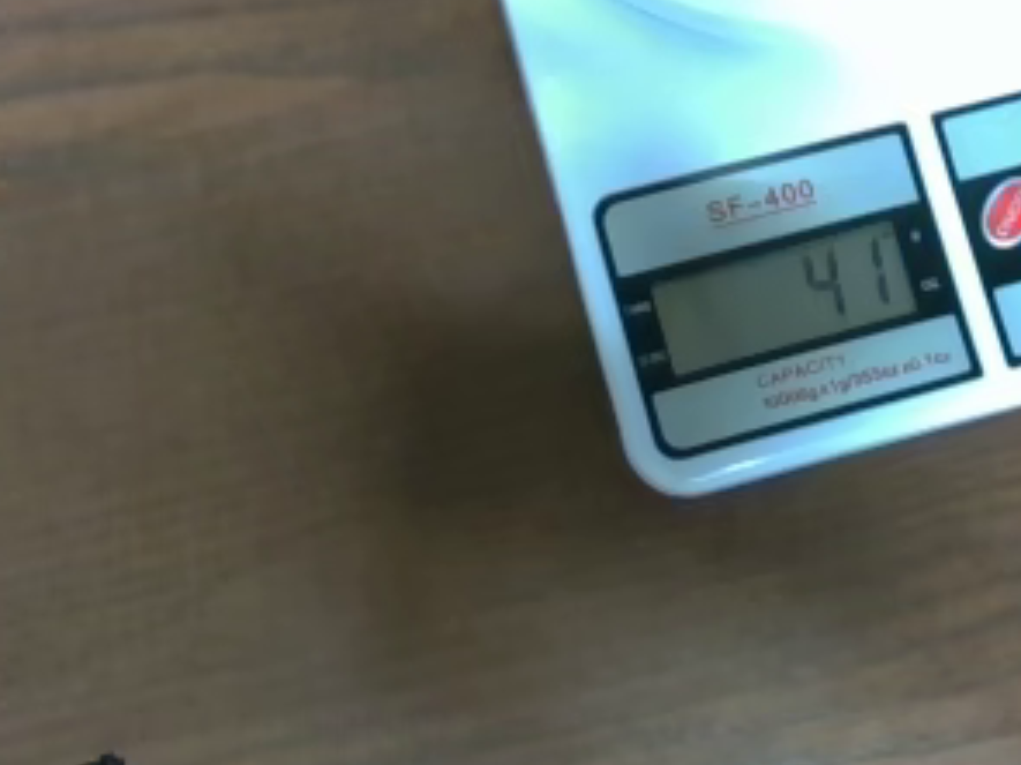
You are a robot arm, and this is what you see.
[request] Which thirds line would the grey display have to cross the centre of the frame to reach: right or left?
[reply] left
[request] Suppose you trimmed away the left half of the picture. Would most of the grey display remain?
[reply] yes
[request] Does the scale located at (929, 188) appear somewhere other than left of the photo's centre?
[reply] yes
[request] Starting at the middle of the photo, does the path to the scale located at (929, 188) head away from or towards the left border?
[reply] away from
